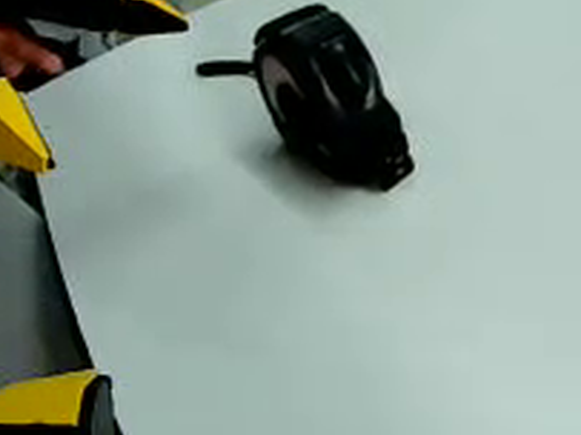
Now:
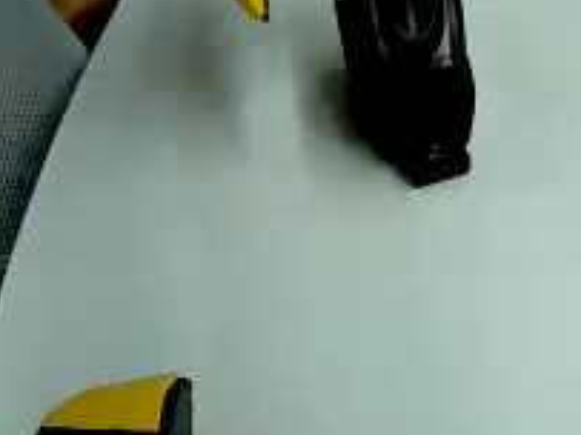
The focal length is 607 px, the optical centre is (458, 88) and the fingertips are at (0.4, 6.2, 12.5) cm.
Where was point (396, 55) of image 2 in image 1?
[345, 103]
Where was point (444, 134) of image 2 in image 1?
[389, 149]
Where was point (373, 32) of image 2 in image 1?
[324, 92]
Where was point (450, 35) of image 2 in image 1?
[373, 81]
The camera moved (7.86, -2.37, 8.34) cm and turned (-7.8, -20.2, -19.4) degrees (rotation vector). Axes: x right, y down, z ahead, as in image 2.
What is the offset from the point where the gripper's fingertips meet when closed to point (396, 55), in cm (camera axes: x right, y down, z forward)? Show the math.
Match in image 1: (345, 103)
Lens distortion: small
With the camera's turn undone = (345, 103) rotated by (7.8, 20.2, 19.4) degrees = (573, 19)
Shift in x = 573 - 396 = 177 px
Pixels from centre = 573 - 458 = 115 px
Depth = (focal length * move right - pixels from centre * move ahead) / shift = (607 * 7.86 - 115 * 8.34) / 177 = (4771.02 - 959.1) / 177 = 3811.92 / 177 = 21.5 cm
Right of the camera = (x - centre x) * depth / focal length = (396 - 458) * 21.5 / 607 = -2.2 cm
Down from the camera = (y - centre y) * depth / focal length = (55 - 88) * 21.5 / 607 = -1.2 cm
From the fingertips = (right, down, depth) - fingertips = (-2.2, -1.2, 21.5) - (0.4, 6.2, 12.5) = (-2.6, -7.4, 9.0) cm
Between the fingers? no
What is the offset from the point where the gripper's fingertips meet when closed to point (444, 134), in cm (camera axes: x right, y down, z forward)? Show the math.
Match in image 1: (389, 149)
Lens distortion: small
With the camera's turn undone = (389, 149) rotated by (7.8, 20.2, 19.4) degrees = (599, 77)
Shift in x = 599 - 444 = 155 px
Pixels from centre = 599 - 458 = 141 px
Depth = (focal length * move right - pixels from centre * move ahead) / shift = (607 * 7.86 - 141 * 8.34) / 155 = (4771.02 - 1175.94) / 155 = 3595.08 / 155 = 23.2 cm
Right of the camera = (x - centre x) * depth / focal length = (444 - 458) * 23.2 / 607 = -0.5 cm
Down from the camera = (y - centre y) * depth / focal length = (134 - 88) * 23.2 / 607 = 1.8 cm
From the fingertips = (right, down, depth) - fingertips = (-0.5, 1.8, 23.2) - (0.4, 6.2, 12.5) = (-0.9, -4.4, 10.7) cm
Between the fingers? no
